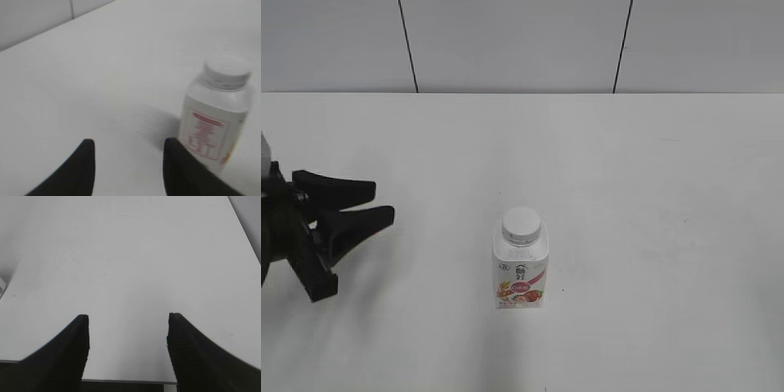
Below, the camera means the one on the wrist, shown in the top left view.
Q1. please estimate depth for the surface at column 145, row 68
Report lengths in meters. Round it.
A1. 0.41m.

Q2. please estimate depth for the surface at column 128, row 117
Report lengths in meters. Round it.
A2. 0.33m.

Q3. please estimate depth for the surface at column 157, row 86
Report lengths in meters. Round it.
A3. 0.37m.

Q4. please estimate depth for the bottle located at column 216, row 118
Report lengths in meters. Round it.
A4. 0.21m.

Q5. please estimate depth for the surface at column 220, row 87
Report lengths in meters. Round it.
A5. 0.20m.

